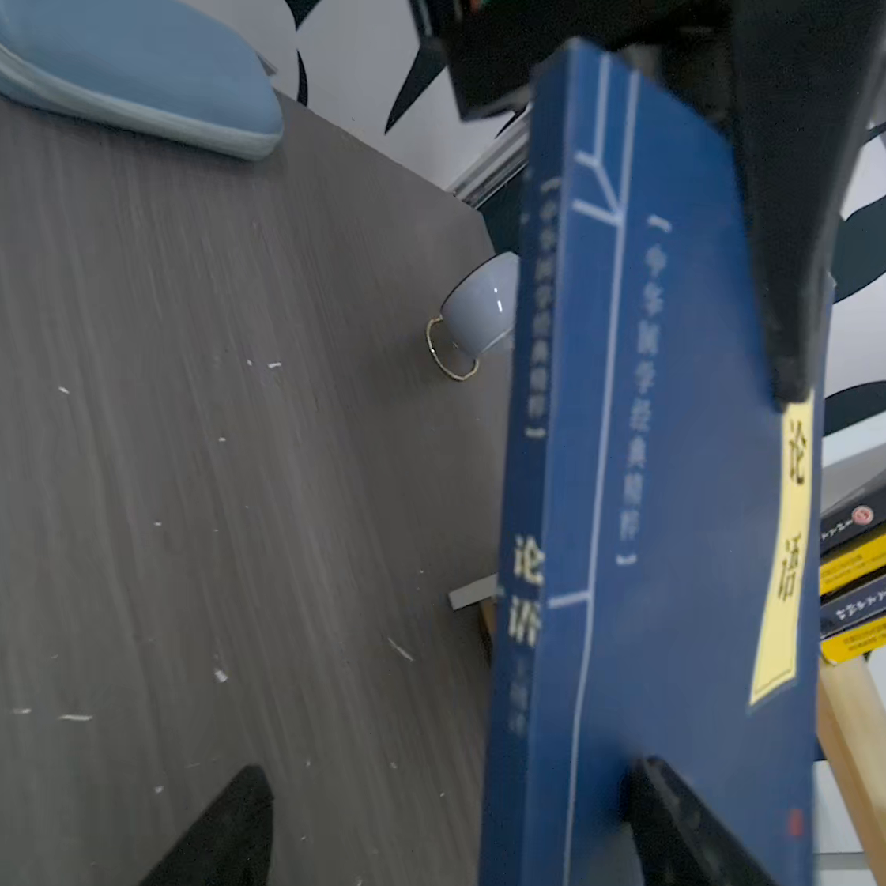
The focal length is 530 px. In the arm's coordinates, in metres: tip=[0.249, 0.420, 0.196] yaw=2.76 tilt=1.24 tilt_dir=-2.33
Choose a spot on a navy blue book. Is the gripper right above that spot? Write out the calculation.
Navy blue book: at (657, 617)
Going straight down, the gripper lands at: (451, 784)
Offset right in the picture: about 0.011 m
Offset up in the picture: about 0.022 m
Picture right, in the arm's axes = (cos(yaw), sin(yaw)) = (cos(2.76), sin(2.76)) = (-0.928, 0.372)
Picture up, in the arm's axes = (-sin(yaw), cos(yaw)) = (-0.372, -0.928)
Move = offset right * picture right + offset up * picture up = 0.011 * (-0.928, 0.372) + 0.022 * (-0.372, -0.928) = (-0.018, -0.016) m
Target = tip + move = (0.249, 0.420) + (-0.018, -0.016) = (0.231, 0.404) m
Length of the move = sqrt((-0.018)^2 + (-0.016)^2) = 0.024 m
Lined up (within 0.02 m)? 0.024 >= 0.02, so no
